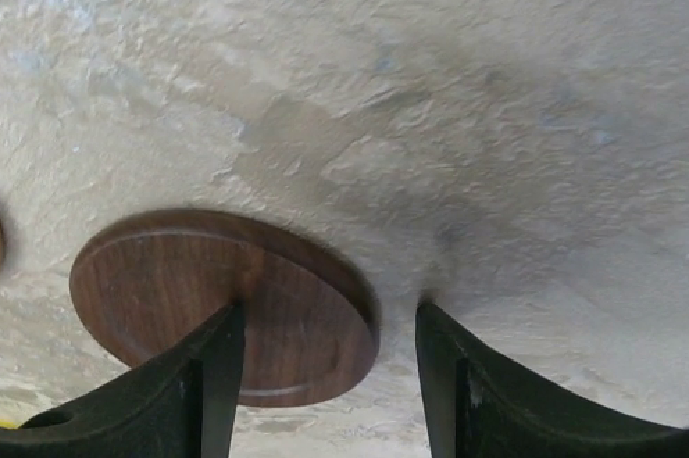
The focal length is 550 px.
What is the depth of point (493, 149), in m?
0.11
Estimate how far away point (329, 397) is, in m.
0.18
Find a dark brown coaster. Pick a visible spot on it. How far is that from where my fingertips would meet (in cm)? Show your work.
Where the fingertips would meet: pixel (328, 312), depth ≈ 15.0 cm
Dark brown coaster: pixel (161, 268), depth ≈ 14.2 cm
Ahead = object depth − fingertip depth = 14.2 − 15.0 = -0.8 cm
Right of the fingertips ≈ -4.3 cm
Down from the fingertips ≈ -1.2 cm
Total distance = √(ahead² + right² + down²) = √((-0.8)² + (-4.3)² + (-1.2)²) = 4.5 cm
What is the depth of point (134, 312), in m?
0.16
